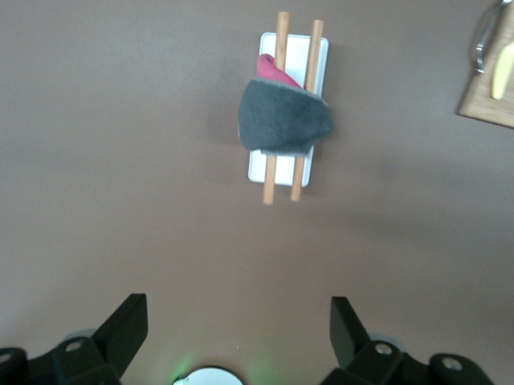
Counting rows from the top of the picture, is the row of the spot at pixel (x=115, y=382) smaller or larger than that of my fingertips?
Larger
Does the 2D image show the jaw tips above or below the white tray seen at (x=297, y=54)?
Below
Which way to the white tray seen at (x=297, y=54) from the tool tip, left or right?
Right
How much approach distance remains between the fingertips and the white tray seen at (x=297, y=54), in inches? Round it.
14in
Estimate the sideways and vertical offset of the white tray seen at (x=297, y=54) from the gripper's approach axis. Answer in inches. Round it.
Right 3in / up 10in
